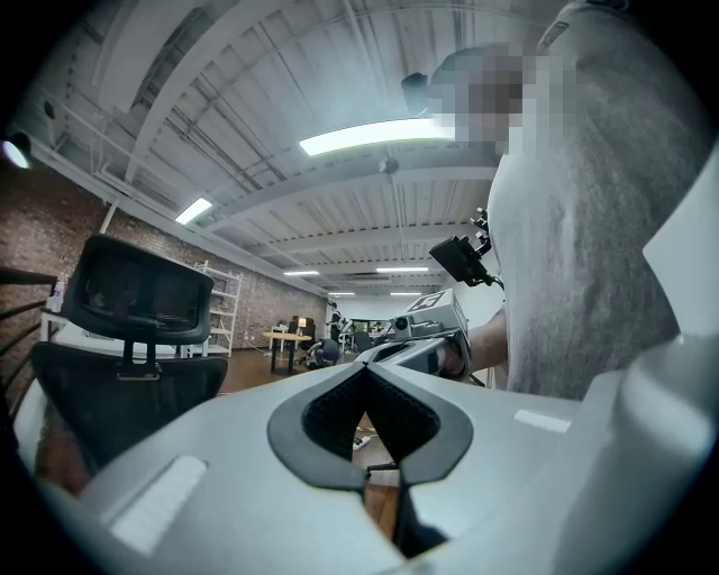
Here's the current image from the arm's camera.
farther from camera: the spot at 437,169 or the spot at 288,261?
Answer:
spot at 288,261
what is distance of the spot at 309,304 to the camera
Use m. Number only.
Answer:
5.89
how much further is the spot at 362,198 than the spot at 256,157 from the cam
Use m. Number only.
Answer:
0.81
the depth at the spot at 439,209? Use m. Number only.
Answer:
2.59
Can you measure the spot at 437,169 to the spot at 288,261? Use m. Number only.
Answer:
4.39
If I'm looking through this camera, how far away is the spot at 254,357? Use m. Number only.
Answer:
3.67
